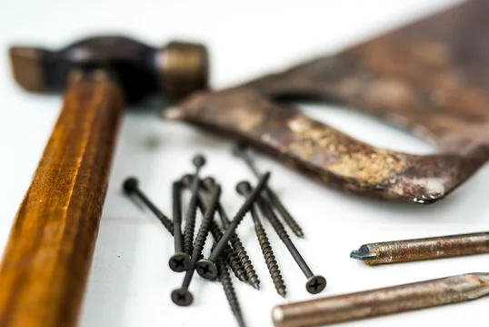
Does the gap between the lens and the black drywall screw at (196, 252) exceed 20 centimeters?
yes
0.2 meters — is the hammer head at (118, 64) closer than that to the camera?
no
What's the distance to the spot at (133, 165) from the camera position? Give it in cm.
Maybe 41.4 centimeters.
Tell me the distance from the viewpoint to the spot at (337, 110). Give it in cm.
Estimated at 47.6 centimeters.
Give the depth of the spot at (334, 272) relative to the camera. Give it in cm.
34.1 centimeters or so.
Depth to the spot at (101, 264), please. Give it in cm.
The spot at (101, 264) sits about 34.2 centimeters away.
